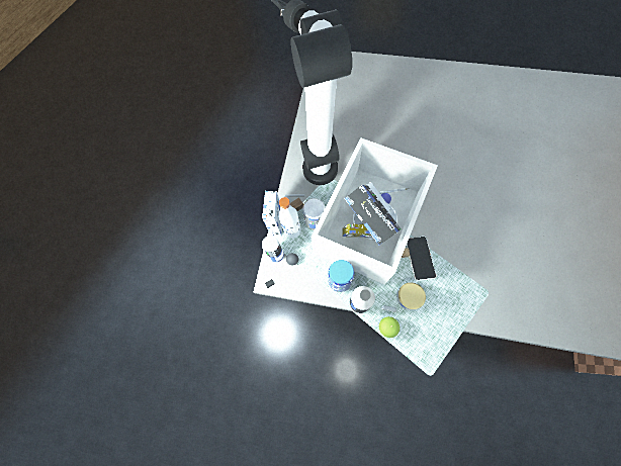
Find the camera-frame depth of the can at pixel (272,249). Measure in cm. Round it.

98 cm

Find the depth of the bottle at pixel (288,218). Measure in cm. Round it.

99 cm

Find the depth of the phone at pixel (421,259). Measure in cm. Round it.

107 cm

